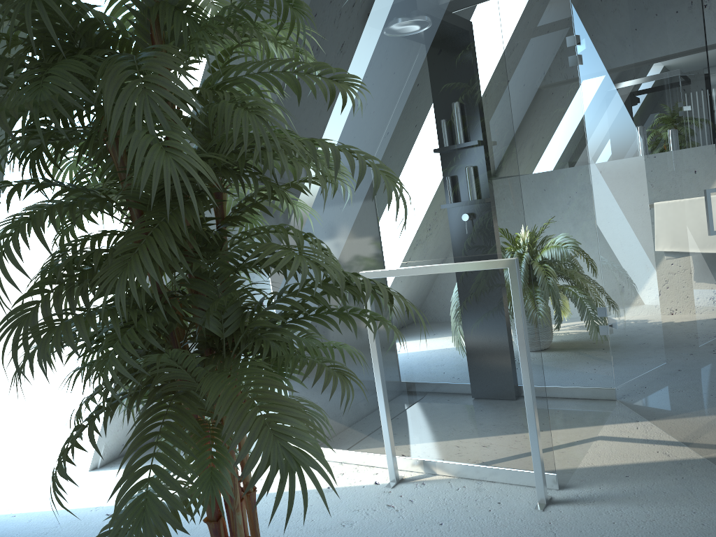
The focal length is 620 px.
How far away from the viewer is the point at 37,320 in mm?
1081

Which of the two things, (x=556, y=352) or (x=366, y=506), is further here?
(x=556, y=352)

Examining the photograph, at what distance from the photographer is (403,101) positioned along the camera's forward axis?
2.35 metres

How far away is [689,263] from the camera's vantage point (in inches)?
87.5

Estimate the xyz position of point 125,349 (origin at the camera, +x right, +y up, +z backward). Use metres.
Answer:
(-0.50, -0.17, -1.33)

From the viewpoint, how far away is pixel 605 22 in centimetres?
259

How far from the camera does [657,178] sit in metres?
2.36

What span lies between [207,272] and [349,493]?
4.78 ft

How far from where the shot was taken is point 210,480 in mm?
1211

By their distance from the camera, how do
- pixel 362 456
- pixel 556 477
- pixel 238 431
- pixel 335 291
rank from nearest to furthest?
1. pixel 238 431
2. pixel 335 291
3. pixel 556 477
4. pixel 362 456

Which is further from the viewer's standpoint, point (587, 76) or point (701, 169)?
point (587, 76)

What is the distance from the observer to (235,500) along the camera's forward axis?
138cm

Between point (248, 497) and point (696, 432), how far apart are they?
5.85 feet

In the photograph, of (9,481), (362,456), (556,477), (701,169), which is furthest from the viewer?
(9,481)

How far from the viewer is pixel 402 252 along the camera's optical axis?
2446 millimetres

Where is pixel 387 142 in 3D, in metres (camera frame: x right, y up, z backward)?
(0.12, 0.49, -2.41)

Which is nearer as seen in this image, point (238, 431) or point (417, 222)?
point (238, 431)

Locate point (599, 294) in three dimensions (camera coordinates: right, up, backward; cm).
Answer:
(118, -13, -303)

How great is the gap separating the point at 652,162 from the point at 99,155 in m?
1.98

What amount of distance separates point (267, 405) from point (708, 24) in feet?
15.1

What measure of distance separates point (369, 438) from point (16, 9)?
213 cm

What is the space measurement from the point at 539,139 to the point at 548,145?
56 millimetres

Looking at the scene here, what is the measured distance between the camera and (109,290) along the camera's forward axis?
3.55ft
